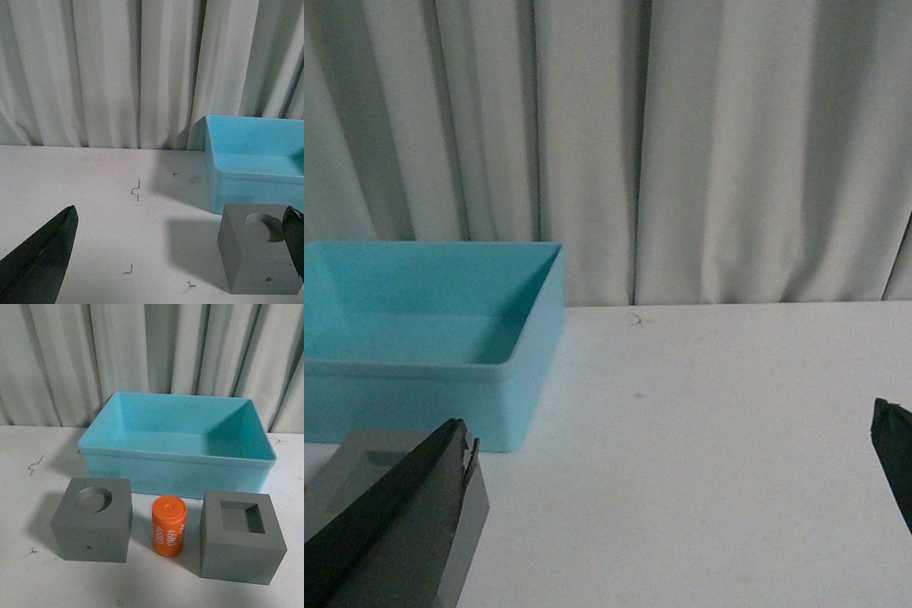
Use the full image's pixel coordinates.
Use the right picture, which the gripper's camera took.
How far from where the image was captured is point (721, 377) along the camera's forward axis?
53.6 cm

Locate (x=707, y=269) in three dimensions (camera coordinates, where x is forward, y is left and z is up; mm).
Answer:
(636, -125, 44)

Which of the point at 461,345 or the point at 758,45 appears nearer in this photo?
the point at 758,45

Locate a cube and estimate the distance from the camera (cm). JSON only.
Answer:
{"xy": [350, 457], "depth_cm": 33.8}

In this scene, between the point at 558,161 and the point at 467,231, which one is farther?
the point at 467,231

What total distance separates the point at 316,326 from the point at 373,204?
168 mm

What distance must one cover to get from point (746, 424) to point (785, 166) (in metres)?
0.290

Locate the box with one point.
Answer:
(379, 385)

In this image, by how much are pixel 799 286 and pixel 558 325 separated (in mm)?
318

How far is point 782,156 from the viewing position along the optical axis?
1.833 feet

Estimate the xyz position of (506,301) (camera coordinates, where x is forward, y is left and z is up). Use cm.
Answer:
(63.1, 12.7, 0.2)

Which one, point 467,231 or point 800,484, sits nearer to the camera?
point 800,484

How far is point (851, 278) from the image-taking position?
0.643 metres

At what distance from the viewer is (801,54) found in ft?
1.651

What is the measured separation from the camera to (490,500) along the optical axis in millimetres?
405

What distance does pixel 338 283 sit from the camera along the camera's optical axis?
64.6cm

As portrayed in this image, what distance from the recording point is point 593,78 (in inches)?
20.36

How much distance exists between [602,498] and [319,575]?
0.366 m

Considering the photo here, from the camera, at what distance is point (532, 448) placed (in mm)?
454
